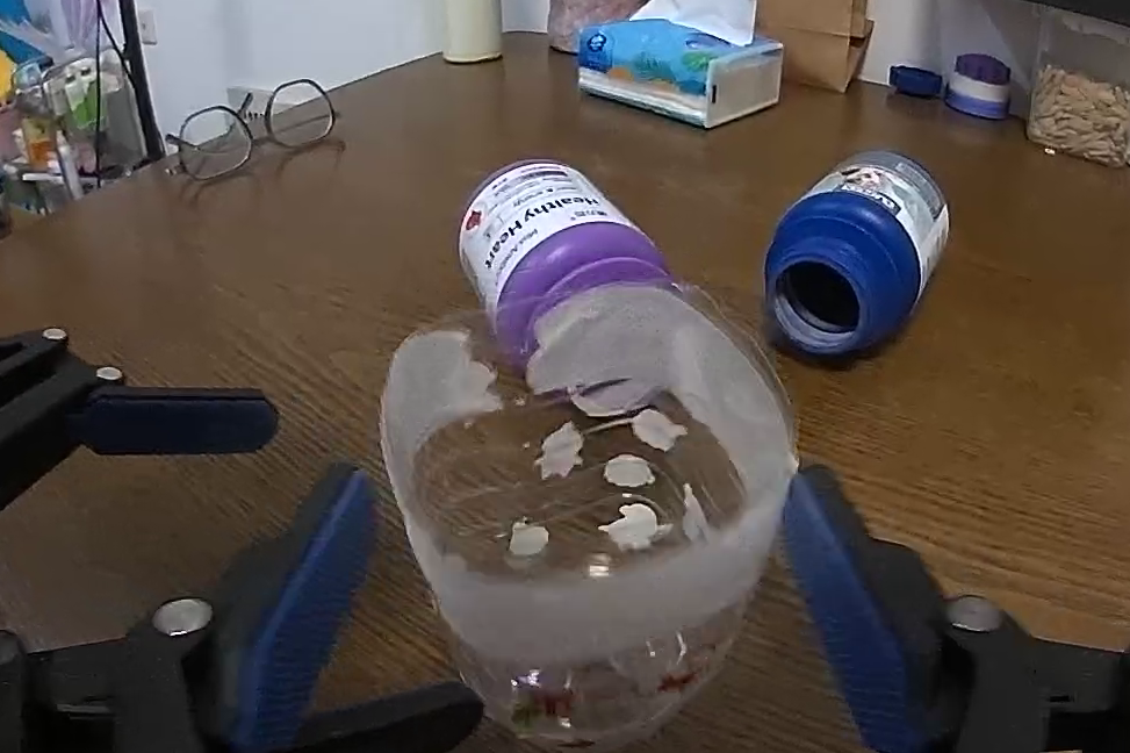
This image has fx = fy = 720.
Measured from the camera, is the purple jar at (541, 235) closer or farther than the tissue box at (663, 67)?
closer
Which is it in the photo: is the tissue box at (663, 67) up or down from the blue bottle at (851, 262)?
up
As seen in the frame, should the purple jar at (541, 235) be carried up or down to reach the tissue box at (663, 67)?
up
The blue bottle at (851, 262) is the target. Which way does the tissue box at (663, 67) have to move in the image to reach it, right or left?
right
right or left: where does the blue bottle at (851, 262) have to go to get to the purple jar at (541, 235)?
left
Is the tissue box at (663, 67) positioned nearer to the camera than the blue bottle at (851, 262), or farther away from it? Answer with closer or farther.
farther
